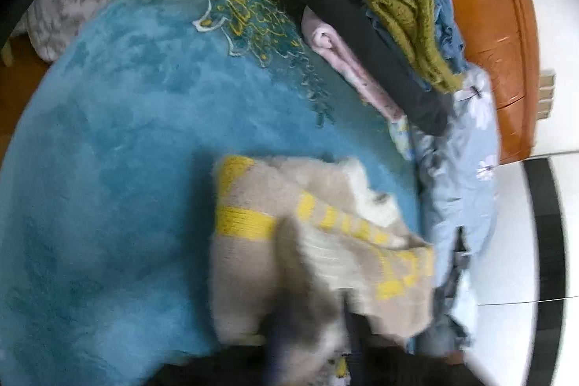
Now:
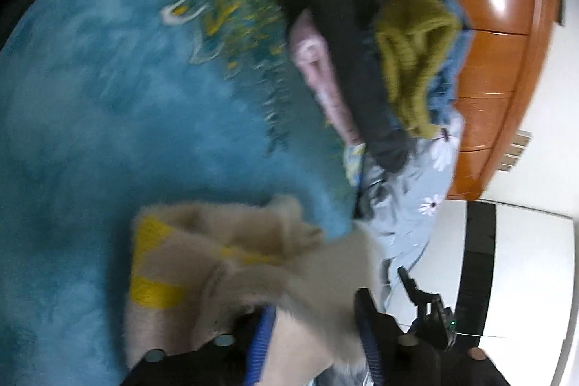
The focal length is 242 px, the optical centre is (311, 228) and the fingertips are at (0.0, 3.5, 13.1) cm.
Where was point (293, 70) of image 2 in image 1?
[317, 58]
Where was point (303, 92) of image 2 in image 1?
[333, 75]
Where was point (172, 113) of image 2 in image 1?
[226, 92]
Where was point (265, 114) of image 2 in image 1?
[306, 93]
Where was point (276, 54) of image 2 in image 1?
[297, 46]
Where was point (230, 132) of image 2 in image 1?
[279, 106]
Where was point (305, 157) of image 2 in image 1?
[352, 129]
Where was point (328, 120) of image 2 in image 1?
[364, 98]
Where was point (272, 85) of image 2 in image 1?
[303, 70]
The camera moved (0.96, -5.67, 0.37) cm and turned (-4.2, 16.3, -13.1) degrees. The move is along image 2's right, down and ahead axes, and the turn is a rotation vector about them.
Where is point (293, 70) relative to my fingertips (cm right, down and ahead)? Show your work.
Same point in image 1: (317, 58)
Lens distortion: too large to triangulate
Depth ≈ 22.7 cm
Right of the camera ≈ -2.0 cm
Down from the camera ≈ -17.5 cm
Offset = (right, down, depth) − fingertips = (-2.0, -17.5, 22.7) − (0.0, 3.5, 13.1) = (-2.0, -21.0, 9.6) cm
Is that point where the fingertips would close? no
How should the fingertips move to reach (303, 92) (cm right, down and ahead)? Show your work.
Same point in image 1: (333, 75)
Lens distortion: too large to triangulate
Depth ≈ 25.2 cm
Right of the camera ≈ -0.9 cm
Down from the camera ≈ -15.9 cm
Offset = (right, down, depth) − fingertips = (-0.9, -15.9, 25.2) − (0.0, 3.5, 13.1) = (-0.9, -19.4, 12.1) cm
Is that point where the fingertips would close? no
